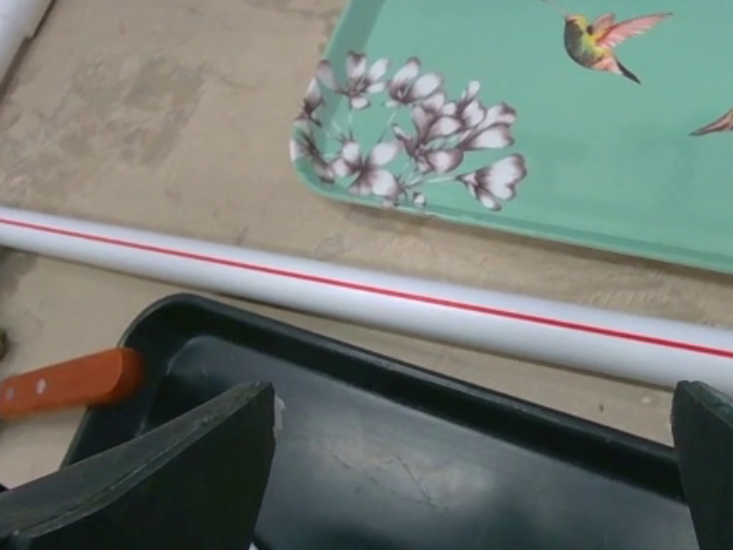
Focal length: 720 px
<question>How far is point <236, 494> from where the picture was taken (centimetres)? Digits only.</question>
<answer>12.8</answer>
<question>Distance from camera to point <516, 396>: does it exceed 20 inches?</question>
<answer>No.</answer>
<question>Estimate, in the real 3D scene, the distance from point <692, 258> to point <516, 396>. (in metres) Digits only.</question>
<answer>0.092</answer>
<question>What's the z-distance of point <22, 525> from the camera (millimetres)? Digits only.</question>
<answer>82</answer>
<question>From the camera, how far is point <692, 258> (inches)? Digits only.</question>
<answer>10.8</answer>
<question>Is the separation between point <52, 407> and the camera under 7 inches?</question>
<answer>No.</answer>
